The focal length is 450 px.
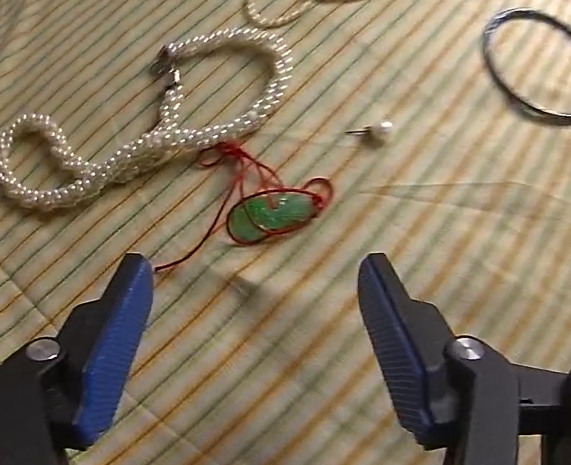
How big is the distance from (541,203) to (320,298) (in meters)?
0.097

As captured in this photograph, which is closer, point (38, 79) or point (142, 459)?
point (142, 459)

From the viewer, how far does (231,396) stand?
5.83 inches

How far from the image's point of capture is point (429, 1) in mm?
194

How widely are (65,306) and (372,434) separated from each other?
0.122m

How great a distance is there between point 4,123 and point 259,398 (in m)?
0.176

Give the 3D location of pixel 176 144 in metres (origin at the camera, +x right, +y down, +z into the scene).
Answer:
(-0.044, -0.034, 0.173)

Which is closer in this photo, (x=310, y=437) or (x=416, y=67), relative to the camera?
(x=310, y=437)

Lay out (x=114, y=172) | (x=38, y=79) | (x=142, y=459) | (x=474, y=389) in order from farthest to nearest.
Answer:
(x=38, y=79)
(x=114, y=172)
(x=142, y=459)
(x=474, y=389)

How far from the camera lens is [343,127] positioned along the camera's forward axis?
176mm

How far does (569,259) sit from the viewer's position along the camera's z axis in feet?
0.503

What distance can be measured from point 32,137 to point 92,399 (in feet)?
0.523

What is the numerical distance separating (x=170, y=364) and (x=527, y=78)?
0.193m

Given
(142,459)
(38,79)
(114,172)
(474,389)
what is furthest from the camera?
(38,79)

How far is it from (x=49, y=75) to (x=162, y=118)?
7.6cm

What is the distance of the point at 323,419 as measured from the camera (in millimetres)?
144

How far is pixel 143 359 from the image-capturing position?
15.3cm

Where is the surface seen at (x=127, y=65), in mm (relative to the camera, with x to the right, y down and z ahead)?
(-76, -79, 194)

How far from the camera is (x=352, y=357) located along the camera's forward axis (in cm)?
15.0

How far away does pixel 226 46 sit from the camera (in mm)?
193

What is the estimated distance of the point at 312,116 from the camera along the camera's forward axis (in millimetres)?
178

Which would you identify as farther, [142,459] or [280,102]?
[280,102]

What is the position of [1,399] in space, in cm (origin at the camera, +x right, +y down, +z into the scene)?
(-4.9, 3.2, 6.4)
